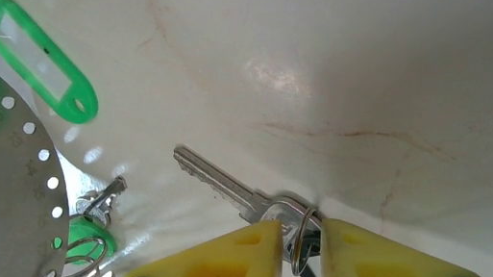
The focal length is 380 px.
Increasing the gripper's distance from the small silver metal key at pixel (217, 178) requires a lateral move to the right.
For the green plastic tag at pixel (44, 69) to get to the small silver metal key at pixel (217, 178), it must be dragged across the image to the right.
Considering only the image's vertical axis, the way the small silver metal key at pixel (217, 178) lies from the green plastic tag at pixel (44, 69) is down.
